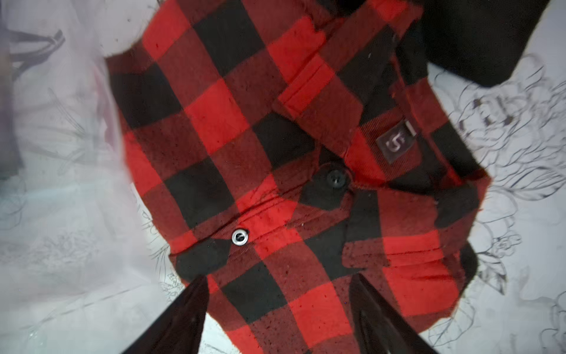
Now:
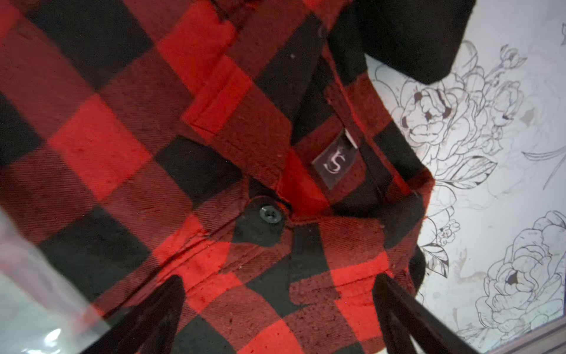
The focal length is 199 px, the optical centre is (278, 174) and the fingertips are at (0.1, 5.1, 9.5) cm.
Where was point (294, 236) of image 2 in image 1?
[354, 199]
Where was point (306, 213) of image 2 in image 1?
[366, 182]
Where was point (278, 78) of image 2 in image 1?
[356, 71]
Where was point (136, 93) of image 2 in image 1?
[248, 79]
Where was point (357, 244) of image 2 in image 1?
[410, 215]
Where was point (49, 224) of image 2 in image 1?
[178, 163]
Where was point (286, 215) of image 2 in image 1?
[349, 179]
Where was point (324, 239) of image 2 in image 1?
[381, 205]
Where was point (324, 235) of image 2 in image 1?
[381, 202]
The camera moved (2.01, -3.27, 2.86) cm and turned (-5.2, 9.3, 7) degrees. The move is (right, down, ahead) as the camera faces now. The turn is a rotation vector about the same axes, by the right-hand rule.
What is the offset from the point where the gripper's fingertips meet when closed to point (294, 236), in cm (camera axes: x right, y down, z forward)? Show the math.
Match in image 1: (354, 199)
Lens distortion: small
With the camera's turn undone = (354, 199) rotated by (5.2, -9.3, -7) degrees = (320, 173)
Parallax in y = 173 − 236 = -63 px
Pixels from centre = 173 − 174 = -1 px
Depth = (focal length × move down − pixels from centre × move ahead) ÷ parallax = (199 × (-3.27) − (-1) × 2.86) ÷ (-63) = (-650.73 − (-2.86)) ÷ (-63) = -647.87 ÷ (-63) = 10.3 cm
Right of the camera ≈ 0.8 cm
Down from the camera ≈ 3.0 cm
Offset = (right, down, depth) − fingertips = (0.8, 3.0, 10.3) − (0.1, 5.1, 9.5) = (0.7, -2.1, 0.8) cm
Between the fingers? no
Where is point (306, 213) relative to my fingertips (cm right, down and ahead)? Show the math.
Match in image 1: (366, 182)
Lens distortion: small
With the camera's turn undone = (366, 182) rotated by (5.2, -9.3, -7) degrees = (329, 156)
Parallax in y = 156 − 213 = -57 px
Pixels from centre = 156 − 174 = -18 px
Depth = (focal length × move down − pixels from centre × move ahead) ÷ parallax = (199 × (-3.27) − (-18) × 2.86) ÷ (-57) = (-650.73 − (-51.48)) ÷ (-57) = -599.25 ÷ (-57) = 10.5 cm
Right of the camera ≈ 1.5 cm
Down from the camera ≈ 1.9 cm
Offset = (right, down, depth) − fingertips = (1.5, 1.9, 10.5) − (0.1, 5.1, 9.5) = (1.4, -3.2, 1.0) cm
Between the fingers? no
